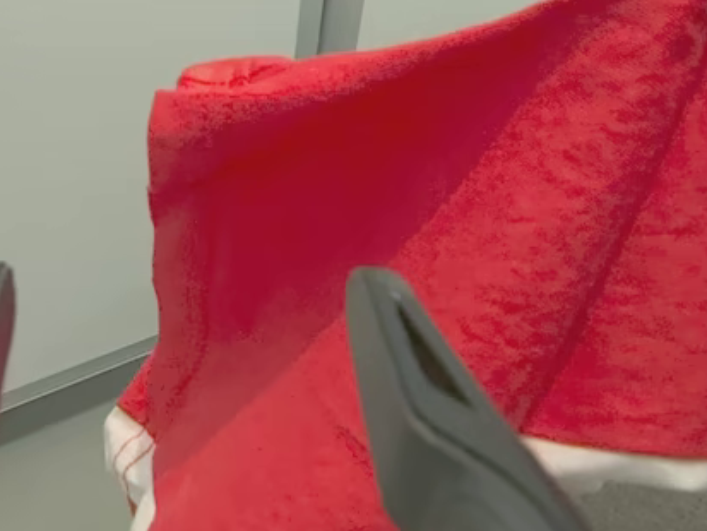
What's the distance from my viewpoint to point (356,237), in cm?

16.5 cm

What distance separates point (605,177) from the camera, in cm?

14.8 cm

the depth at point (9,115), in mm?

538 mm

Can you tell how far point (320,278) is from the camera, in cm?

16.9 cm

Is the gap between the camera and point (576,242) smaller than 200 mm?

Yes

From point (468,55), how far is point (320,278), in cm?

5.0 cm

